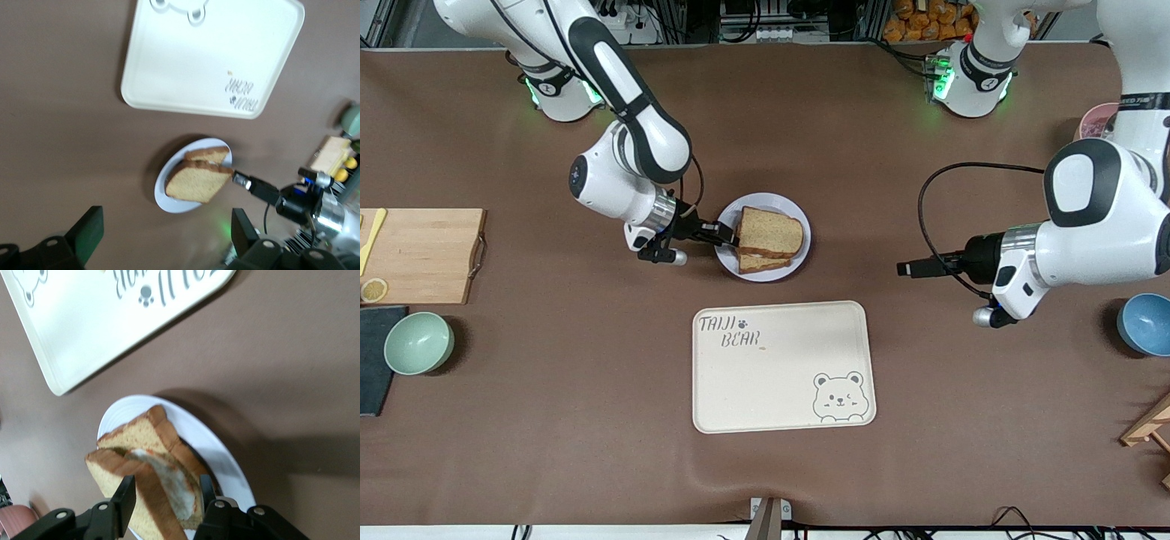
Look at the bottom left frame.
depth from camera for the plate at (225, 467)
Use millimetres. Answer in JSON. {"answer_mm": 175}
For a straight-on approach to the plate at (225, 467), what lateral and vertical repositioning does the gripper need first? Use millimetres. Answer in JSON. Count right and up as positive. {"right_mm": 46, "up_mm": 9}
